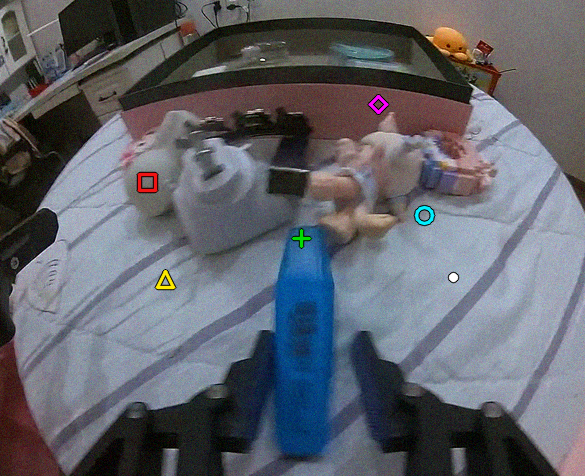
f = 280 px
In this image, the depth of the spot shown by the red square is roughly 5.6 inches.
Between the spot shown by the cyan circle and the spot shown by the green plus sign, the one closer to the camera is the spot shown by the green plus sign.
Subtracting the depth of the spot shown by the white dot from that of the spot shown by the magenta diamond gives 1.8 inches.
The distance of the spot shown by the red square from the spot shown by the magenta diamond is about 6.0 inches.
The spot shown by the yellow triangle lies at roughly 5.4 inches from the camera.
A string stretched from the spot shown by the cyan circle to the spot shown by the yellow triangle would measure 5.8 inches.
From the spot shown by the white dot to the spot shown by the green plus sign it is 3.1 inches.
